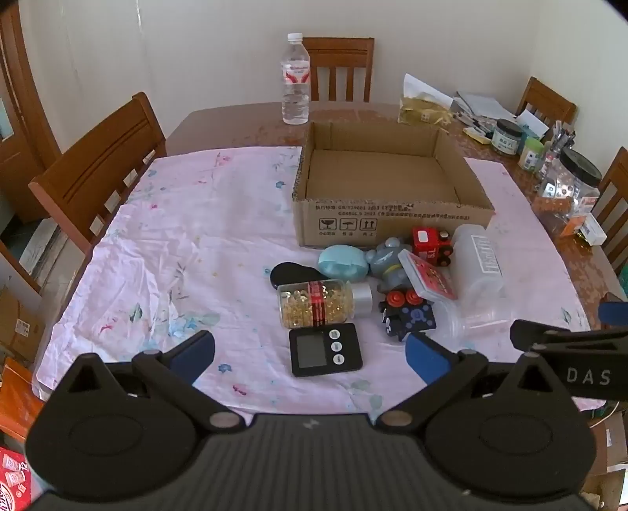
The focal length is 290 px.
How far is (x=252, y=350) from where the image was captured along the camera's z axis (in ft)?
0.94

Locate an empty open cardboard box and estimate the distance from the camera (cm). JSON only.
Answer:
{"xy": [393, 220], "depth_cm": 33.0}

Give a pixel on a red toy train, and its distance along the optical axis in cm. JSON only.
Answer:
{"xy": [431, 245], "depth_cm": 31.5}

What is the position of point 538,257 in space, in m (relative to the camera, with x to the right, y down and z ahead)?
(0.358, -0.011, 0.359)

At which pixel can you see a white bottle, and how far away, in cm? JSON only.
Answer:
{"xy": [478, 263], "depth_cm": 27.8}

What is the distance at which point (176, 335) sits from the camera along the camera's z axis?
293 millimetres

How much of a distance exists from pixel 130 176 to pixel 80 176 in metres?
0.17

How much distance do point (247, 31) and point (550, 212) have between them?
1.36 m

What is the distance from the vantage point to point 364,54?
1063 millimetres

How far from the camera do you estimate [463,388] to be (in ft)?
0.23

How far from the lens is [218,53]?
42.51 inches

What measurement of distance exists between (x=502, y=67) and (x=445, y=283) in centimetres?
154.9

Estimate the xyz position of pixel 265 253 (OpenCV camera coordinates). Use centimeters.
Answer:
(-5.8, -1.4, 37.0)

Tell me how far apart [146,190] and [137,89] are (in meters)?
1.23

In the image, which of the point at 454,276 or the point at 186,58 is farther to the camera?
the point at 186,58

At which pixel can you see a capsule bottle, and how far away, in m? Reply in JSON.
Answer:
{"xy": [318, 302], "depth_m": 0.277}

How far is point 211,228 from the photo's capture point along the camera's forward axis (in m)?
0.40

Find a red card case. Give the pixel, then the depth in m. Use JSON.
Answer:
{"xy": [428, 275], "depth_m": 0.289}

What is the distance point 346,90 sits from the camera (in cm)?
120.7

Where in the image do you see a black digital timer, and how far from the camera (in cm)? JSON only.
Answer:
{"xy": [325, 349], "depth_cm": 28.1}

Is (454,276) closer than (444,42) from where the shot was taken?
Yes

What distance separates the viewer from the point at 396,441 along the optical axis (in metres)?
0.05
